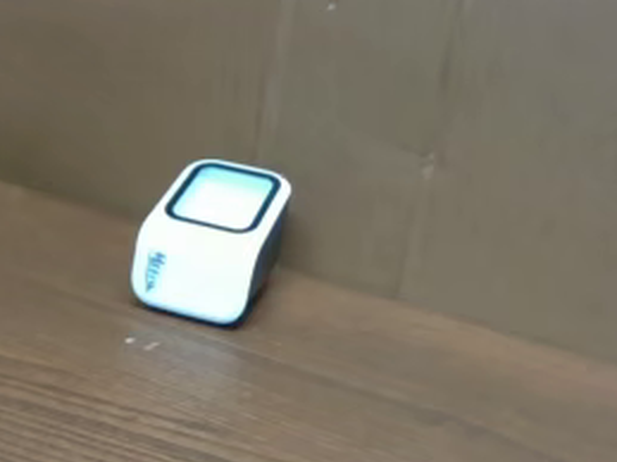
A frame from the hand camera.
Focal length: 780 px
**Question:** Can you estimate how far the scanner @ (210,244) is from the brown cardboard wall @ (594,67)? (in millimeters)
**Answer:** 294 mm

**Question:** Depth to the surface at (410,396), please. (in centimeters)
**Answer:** 50.7 cm

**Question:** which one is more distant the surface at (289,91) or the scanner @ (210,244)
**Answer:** the surface at (289,91)

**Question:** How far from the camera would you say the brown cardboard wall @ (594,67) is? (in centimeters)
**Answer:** 55.8 cm

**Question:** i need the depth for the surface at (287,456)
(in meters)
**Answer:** 0.422 m

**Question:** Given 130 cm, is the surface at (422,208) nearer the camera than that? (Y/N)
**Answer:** Y

